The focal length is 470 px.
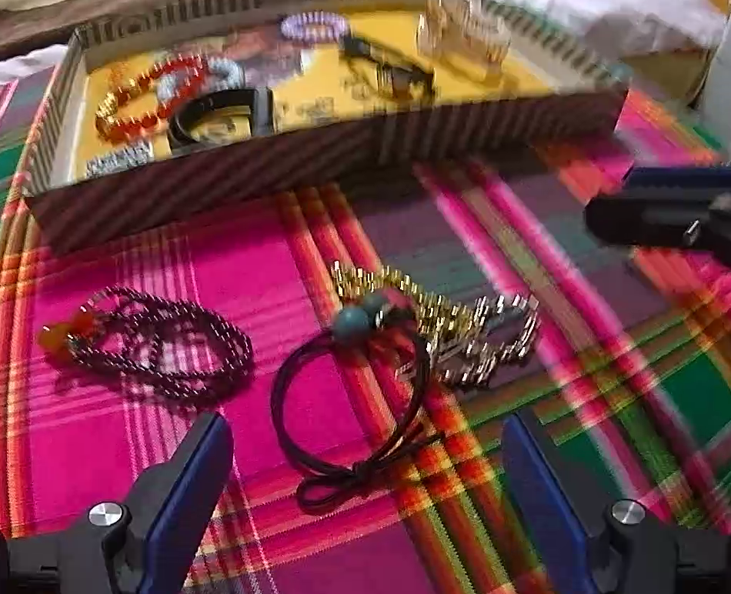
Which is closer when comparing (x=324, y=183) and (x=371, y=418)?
(x=371, y=418)

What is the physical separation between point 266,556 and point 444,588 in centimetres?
4.9

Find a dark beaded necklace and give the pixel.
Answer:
(160, 343)

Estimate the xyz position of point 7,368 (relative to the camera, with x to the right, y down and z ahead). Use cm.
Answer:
(-13.5, 2.7, 13.9)

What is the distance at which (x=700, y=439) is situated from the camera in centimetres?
13.5

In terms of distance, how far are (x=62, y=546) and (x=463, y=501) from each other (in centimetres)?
10.4

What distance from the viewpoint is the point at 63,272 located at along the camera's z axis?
6.67 inches

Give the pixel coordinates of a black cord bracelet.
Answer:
[348,416]

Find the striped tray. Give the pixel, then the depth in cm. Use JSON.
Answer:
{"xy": [329, 170], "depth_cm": 20.2}

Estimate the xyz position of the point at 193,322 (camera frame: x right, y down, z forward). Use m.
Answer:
(-0.060, 0.009, 0.158)

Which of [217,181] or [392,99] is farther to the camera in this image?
[392,99]

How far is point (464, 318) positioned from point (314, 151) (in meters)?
0.092

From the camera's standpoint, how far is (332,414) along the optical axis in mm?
141

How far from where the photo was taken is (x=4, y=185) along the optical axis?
0.674ft

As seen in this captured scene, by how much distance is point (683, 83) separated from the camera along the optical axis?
0.810m

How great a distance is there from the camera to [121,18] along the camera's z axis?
282mm

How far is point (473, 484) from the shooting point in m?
0.128

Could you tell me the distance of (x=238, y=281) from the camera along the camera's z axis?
0.171 m

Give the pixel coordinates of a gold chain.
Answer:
(452, 324)

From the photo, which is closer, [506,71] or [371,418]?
[371,418]

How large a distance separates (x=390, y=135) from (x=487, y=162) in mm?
57
